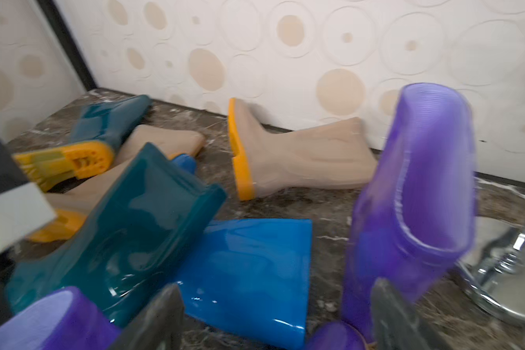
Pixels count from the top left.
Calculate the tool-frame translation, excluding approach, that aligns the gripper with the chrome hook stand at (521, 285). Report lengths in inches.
Right 12.9 inches, down 9.0 inches.
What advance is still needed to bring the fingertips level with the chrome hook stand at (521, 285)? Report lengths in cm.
17.8 centimetres.
